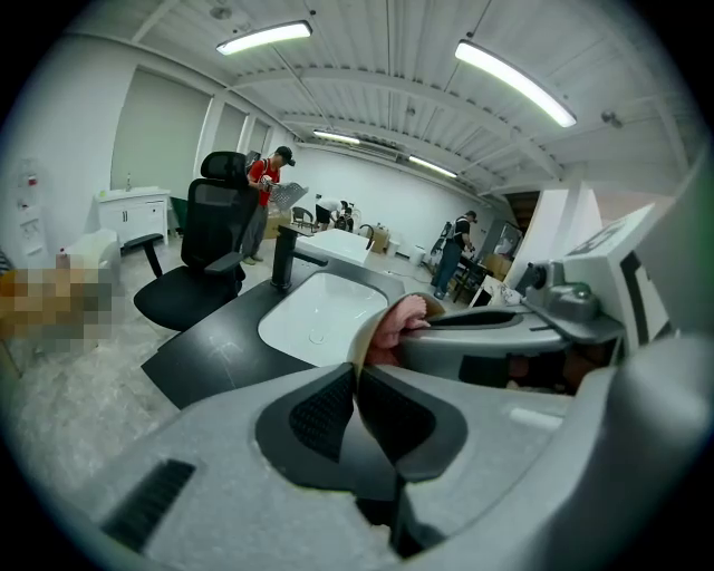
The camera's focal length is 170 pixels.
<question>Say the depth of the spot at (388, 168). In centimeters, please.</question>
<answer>413.1 cm.</answer>
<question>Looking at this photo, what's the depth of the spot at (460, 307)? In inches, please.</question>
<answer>108.3 in.</answer>
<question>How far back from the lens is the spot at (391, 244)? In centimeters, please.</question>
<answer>453.9 cm.</answer>
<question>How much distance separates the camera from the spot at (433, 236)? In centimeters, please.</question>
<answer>453.3 cm.</answer>
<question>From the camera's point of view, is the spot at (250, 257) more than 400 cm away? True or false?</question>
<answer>False.</answer>
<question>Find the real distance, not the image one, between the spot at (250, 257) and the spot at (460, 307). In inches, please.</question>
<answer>139.0 in.</answer>
